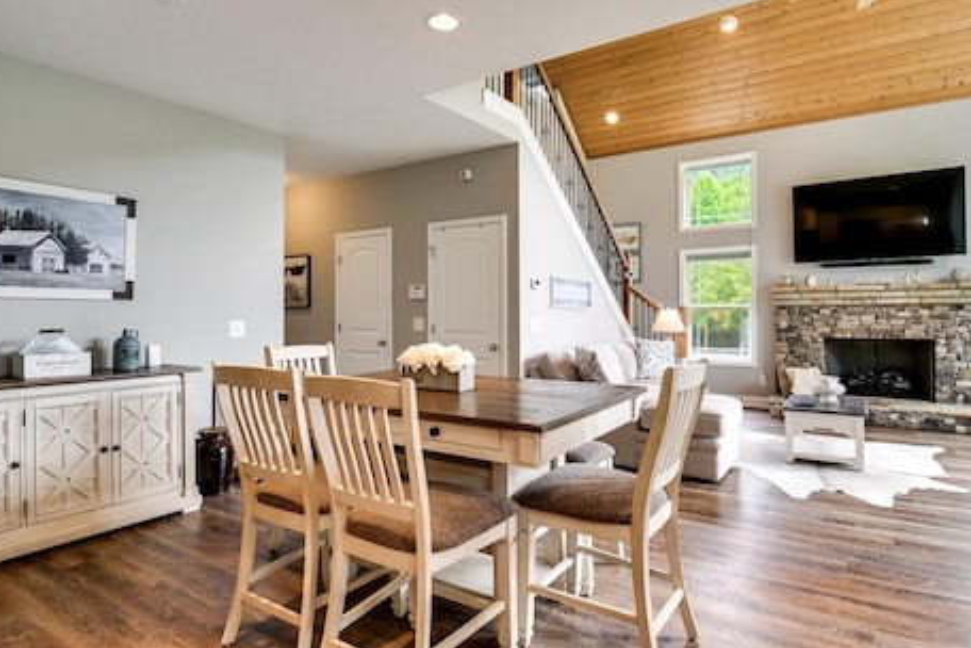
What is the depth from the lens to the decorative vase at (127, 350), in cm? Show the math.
Edge pixels: (127, 328), (127, 373)
True size across the view ≈ 26.8 cm
Size in the image = 373 − 328 = 45 px
Focal length ≈ 580 px
Distance = focal length × true size / size in the image = 580 × 26.8 / 45 = 345.4 cm
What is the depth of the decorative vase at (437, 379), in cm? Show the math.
Edge pixels: (401, 375), (475, 375)
True size across the view ≈ 33.8 cm
Size in the image = 475 − 401 = 74 px
Distance = focal length × true size / size in the image = 580 × 33.8 / 74 = 264.9 cm
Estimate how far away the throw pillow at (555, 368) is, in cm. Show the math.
Edge pixels: (537, 366), (577, 366)
True size across the view ≈ 33.5 cm
Size in the image = 577 − 537 = 40 px
Distance = focal length × true size / size in the image = 580 × 33.5 / 40 = 485.8 cm
